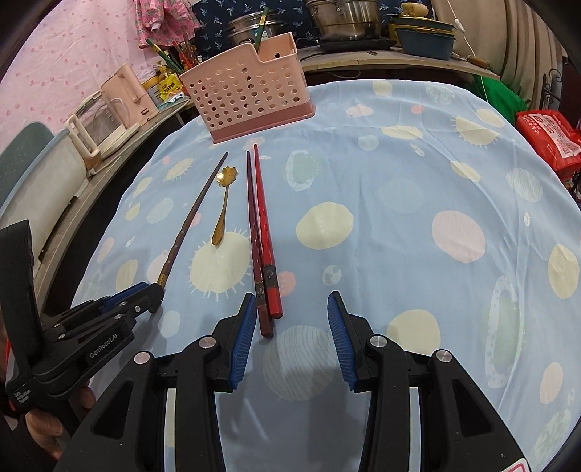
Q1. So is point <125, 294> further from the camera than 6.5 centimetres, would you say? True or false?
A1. True

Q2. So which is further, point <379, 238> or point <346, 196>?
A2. Point <346, 196>

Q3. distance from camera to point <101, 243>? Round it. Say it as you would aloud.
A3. Twenty-nine centimetres

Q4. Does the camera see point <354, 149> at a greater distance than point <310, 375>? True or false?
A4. True

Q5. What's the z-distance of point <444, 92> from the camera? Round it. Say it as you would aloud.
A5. Twenty-four centimetres

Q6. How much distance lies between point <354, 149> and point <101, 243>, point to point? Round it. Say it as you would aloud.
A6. Forty-two centimetres

